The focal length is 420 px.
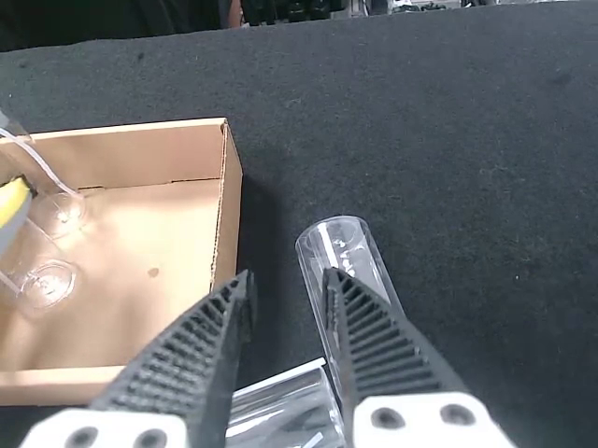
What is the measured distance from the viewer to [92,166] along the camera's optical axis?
305mm

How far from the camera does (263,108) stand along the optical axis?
0.345m

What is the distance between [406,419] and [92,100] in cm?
39.3

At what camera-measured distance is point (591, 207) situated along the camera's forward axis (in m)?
0.257

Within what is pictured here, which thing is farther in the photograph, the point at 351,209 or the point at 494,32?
the point at 494,32

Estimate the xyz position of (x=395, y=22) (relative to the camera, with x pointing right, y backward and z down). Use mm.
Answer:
(93, -387, -178)

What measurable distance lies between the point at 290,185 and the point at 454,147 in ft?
0.386

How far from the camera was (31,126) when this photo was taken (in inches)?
14.75

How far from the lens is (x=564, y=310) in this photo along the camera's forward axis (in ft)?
0.743

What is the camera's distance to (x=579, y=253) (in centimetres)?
24.2

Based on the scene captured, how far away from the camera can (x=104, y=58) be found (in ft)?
1.365

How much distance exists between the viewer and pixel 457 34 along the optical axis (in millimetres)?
368

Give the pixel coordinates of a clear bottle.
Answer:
(344,252)

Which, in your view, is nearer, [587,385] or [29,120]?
[587,385]

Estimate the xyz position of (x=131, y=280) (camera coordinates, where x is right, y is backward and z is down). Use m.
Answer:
(-0.105, -0.275, 0.040)

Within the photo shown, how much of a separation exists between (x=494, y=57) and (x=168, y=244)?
0.294m
